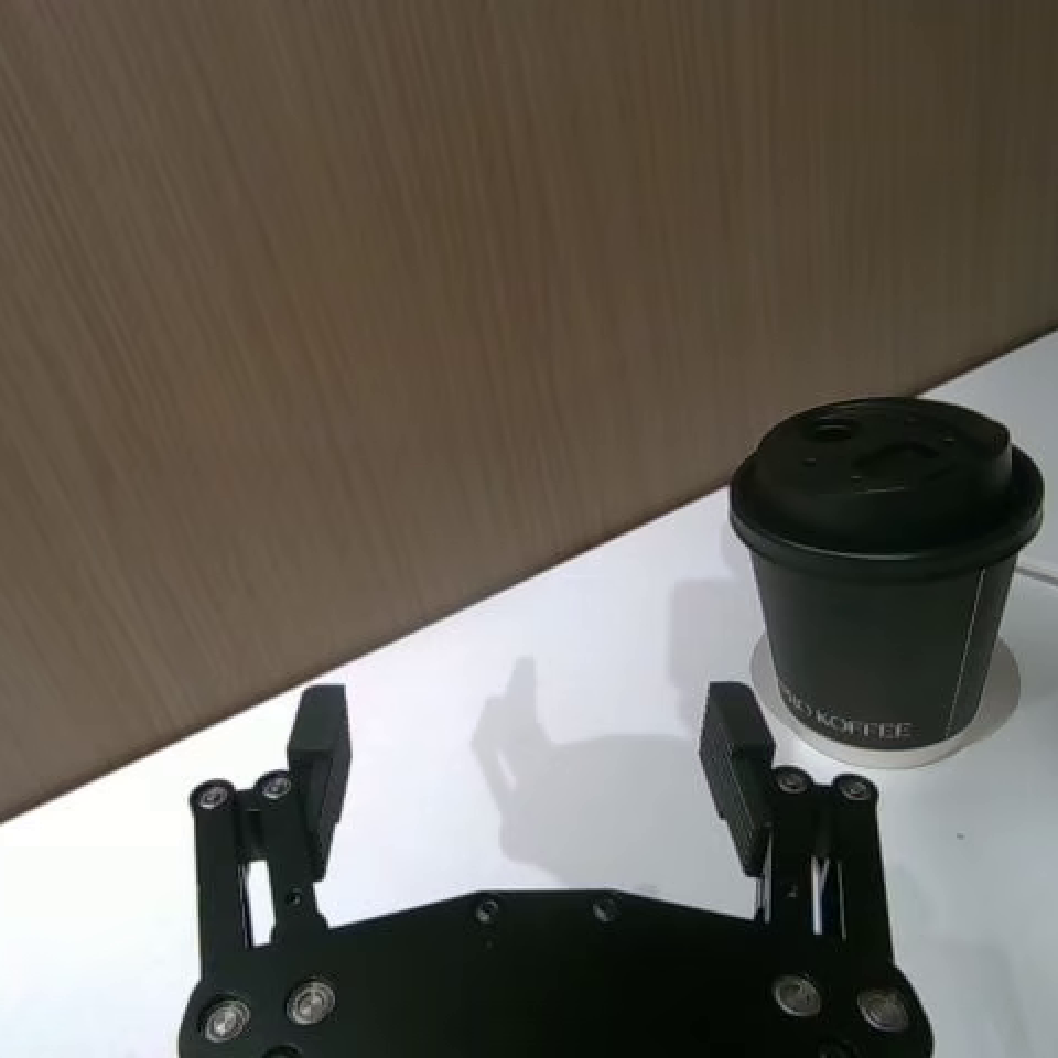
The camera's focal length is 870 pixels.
Width-wise, the cup located at x=884, y=578 comes in at 82 millimeters.
The camera is separated from the cup located at x=884, y=578 by 221 millimeters.
